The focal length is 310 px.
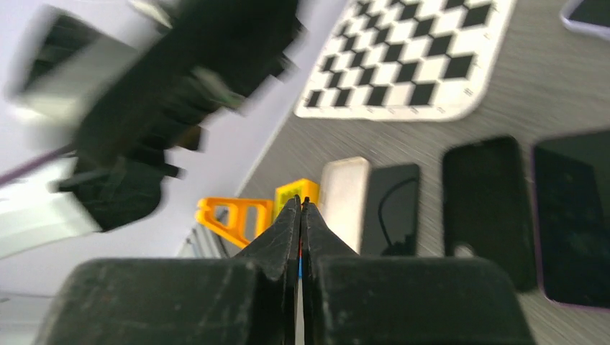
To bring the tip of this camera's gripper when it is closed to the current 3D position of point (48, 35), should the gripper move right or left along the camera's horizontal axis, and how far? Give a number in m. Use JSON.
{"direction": "left", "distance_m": 0.157}

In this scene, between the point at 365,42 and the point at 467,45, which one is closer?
the point at 467,45

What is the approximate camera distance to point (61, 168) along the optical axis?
24.8 cm

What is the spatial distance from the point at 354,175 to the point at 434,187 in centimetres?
11.5

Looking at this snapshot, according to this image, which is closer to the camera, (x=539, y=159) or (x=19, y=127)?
(x=539, y=159)

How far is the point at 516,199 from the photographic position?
28.5 centimetres

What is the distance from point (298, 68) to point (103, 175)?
1.701 ft

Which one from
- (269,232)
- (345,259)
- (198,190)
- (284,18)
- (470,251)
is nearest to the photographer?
(345,259)

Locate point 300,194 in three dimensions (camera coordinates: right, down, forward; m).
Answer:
(-0.010, 0.031, 0.467)

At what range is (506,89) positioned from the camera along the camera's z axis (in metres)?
0.33

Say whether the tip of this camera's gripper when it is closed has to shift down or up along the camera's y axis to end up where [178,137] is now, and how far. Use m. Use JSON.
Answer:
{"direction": "up", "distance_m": 0.046}

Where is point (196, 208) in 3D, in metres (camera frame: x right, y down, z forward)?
(-0.258, 0.083, 0.727)

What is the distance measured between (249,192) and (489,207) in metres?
0.44

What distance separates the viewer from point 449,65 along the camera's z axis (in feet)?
1.30

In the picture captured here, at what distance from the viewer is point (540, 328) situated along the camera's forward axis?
246 mm

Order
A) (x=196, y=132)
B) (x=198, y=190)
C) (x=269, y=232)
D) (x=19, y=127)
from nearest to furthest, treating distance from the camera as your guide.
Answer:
(x=269, y=232), (x=196, y=132), (x=19, y=127), (x=198, y=190)

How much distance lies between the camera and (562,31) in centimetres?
31.5

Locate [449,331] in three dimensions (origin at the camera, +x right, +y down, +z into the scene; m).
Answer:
(0.014, 0.015, 0.030)

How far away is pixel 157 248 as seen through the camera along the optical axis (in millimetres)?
721

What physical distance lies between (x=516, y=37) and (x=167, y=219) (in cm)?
70.4

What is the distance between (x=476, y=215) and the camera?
0.30 metres

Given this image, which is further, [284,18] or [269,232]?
[284,18]

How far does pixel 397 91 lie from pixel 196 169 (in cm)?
45.4

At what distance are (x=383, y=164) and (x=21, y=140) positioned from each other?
58.1 centimetres

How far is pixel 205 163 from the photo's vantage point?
2.242 feet

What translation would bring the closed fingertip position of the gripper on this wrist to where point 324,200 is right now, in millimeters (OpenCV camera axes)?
(29, 24, 314)

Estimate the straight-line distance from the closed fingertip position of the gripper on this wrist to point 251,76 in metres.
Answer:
0.08
